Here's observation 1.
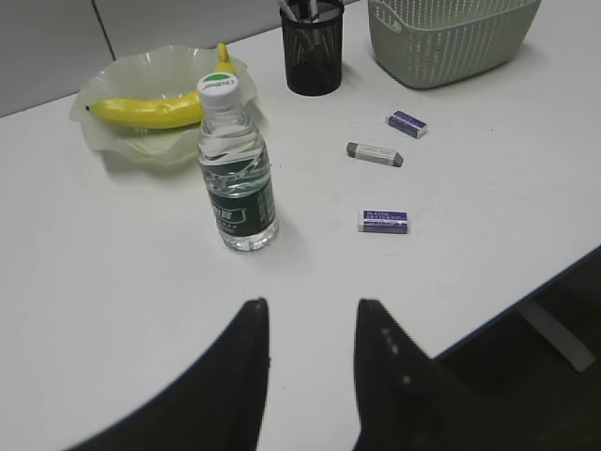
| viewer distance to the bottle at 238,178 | 36.3 cm |
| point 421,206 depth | 46.8 cm |
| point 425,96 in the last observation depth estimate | 59.9 cm |
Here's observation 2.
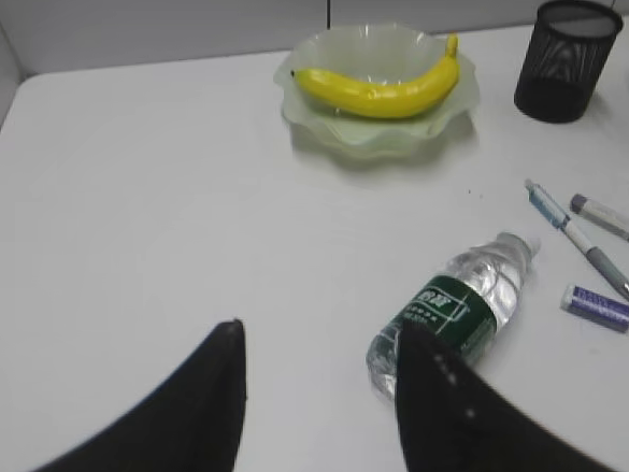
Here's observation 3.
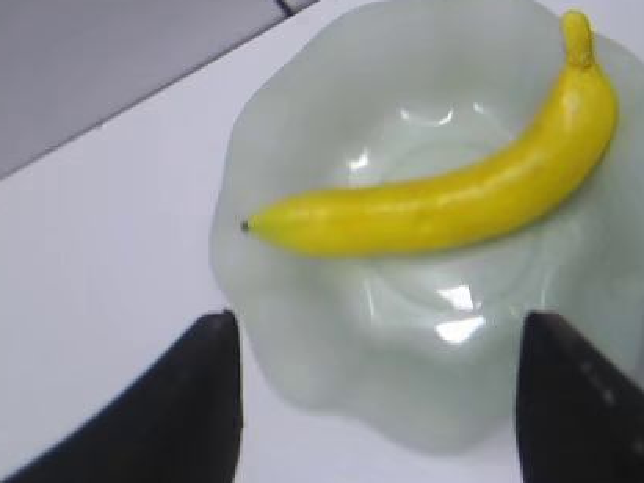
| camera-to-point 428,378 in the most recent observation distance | 36.0 cm |
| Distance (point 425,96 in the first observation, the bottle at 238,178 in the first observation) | 33.9 cm |
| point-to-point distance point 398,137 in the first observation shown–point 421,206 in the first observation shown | 11.2 cm |
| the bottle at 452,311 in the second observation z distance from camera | 35.6 cm |
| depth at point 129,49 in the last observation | 40.6 cm |
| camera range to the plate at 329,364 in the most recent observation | 36.2 cm |
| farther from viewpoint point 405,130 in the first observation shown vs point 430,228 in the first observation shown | Point 405,130 in the first observation shown |
